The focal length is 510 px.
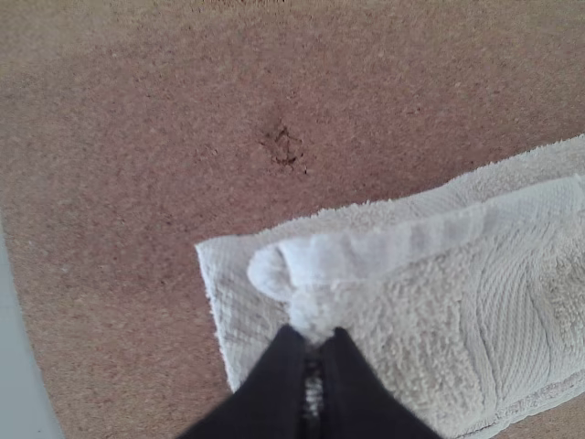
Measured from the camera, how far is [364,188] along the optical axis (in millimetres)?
183

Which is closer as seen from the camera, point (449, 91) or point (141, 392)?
point (141, 392)

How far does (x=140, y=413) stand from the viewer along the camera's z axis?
16.8 cm

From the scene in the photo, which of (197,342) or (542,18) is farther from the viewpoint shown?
(542,18)

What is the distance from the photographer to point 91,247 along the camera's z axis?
172 mm

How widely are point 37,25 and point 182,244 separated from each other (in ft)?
0.415

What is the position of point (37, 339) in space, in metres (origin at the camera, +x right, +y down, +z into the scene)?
(-0.110, 0.044, 0.166)

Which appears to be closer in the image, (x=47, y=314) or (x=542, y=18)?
(x=47, y=314)

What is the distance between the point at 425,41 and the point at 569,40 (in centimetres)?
8.0

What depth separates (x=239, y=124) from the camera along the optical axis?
18.1 cm

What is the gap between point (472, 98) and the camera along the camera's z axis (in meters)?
0.191

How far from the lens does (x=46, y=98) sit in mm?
175

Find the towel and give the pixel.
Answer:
(402,320)

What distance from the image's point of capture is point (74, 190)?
173mm

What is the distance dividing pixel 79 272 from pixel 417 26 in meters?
0.166

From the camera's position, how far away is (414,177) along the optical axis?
18.6cm

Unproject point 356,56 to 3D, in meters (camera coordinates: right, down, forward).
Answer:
(0.016, -0.067, 0.188)

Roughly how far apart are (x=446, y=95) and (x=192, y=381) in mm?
147
